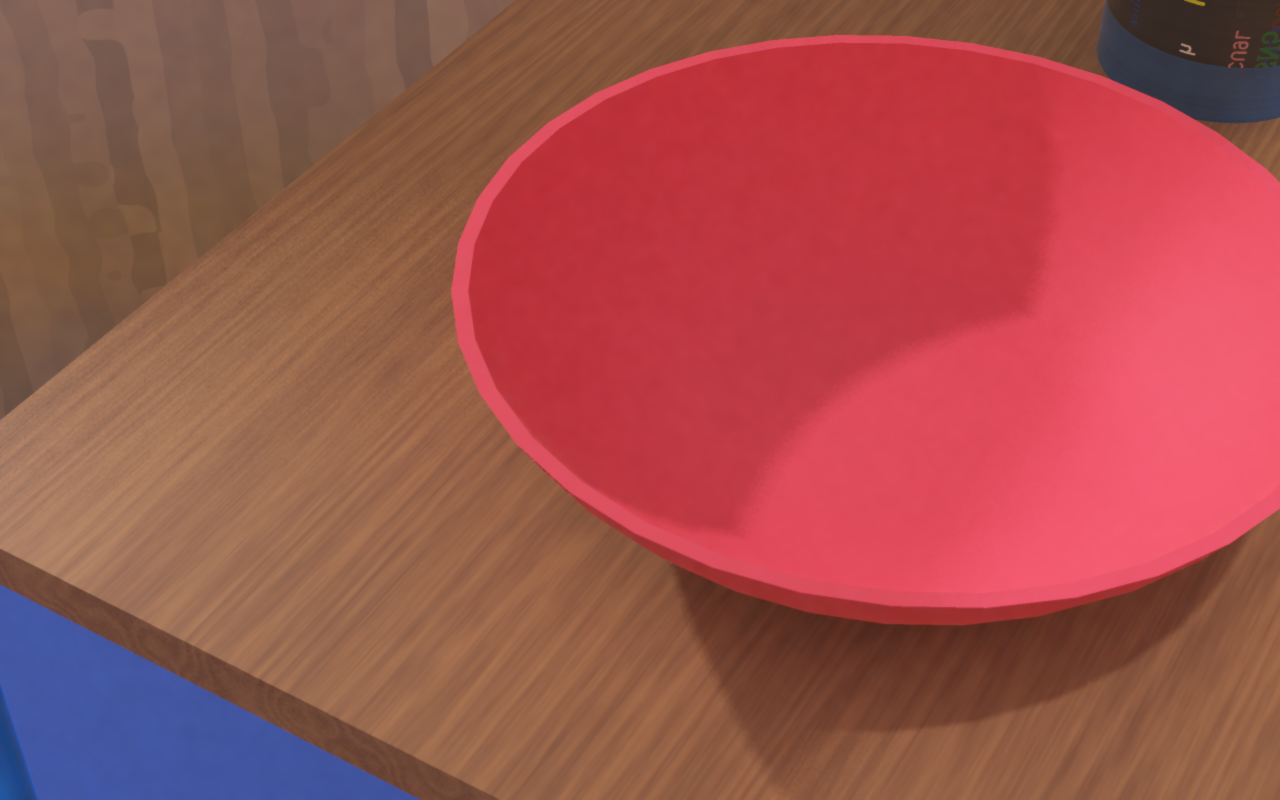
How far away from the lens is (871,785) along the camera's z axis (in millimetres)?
322

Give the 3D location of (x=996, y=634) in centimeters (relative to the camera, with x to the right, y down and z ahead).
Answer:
(6.2, 4.1, 34.6)

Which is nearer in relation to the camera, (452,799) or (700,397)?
(452,799)

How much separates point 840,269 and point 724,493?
0.071m

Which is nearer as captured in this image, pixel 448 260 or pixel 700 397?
pixel 700 397

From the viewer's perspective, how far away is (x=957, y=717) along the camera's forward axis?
333 millimetres

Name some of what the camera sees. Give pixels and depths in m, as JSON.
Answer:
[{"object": "bowl", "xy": [887, 325], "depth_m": 0.402}]

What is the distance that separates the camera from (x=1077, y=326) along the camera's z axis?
0.398 m

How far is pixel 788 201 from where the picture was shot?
1.368 ft

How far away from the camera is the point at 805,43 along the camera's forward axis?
417 mm

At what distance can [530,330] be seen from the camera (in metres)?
0.372

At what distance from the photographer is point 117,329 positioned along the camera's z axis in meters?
0.406

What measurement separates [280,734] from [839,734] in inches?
16.45

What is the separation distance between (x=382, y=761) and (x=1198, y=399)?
0.536ft

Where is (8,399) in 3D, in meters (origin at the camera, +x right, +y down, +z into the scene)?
(-0.315, 0.000, 0.998)

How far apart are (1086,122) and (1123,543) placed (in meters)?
0.103

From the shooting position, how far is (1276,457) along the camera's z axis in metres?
0.338

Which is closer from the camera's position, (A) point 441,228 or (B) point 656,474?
(B) point 656,474
